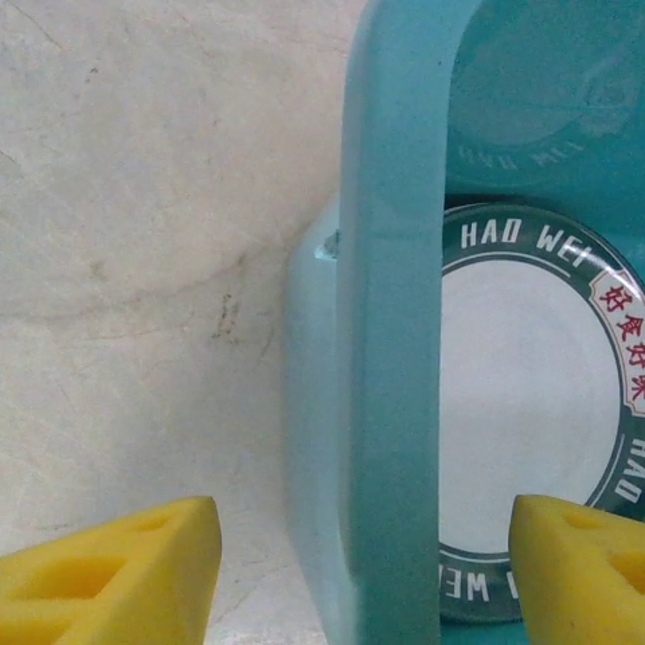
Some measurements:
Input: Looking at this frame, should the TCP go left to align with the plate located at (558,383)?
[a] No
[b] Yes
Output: [a]
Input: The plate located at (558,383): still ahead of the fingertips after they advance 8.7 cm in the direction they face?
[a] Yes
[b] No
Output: [a]
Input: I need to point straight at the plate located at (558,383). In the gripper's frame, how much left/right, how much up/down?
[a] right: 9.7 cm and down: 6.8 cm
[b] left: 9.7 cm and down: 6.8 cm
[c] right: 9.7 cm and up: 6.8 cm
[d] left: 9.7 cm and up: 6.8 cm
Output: [a]
